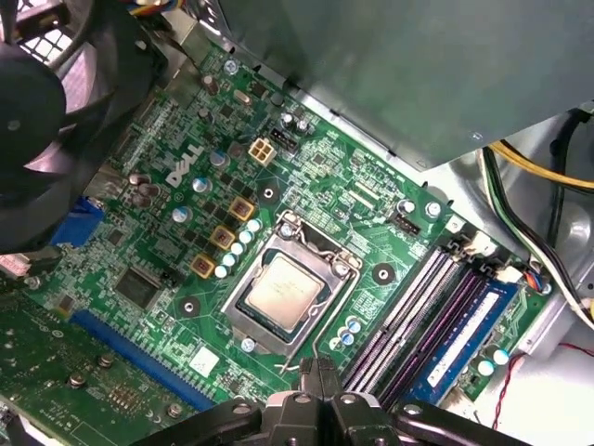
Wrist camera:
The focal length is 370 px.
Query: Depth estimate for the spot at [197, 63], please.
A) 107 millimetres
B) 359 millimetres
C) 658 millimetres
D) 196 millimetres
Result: D)
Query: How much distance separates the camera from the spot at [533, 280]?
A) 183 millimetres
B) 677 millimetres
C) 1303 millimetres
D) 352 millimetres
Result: A)
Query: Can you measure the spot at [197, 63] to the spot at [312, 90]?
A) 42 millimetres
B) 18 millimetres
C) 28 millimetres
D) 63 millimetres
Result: D)
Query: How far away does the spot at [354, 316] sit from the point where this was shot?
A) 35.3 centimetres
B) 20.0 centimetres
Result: B)
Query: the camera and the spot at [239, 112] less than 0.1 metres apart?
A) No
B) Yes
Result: A)
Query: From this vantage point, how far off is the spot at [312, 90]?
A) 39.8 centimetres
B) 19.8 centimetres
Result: B)
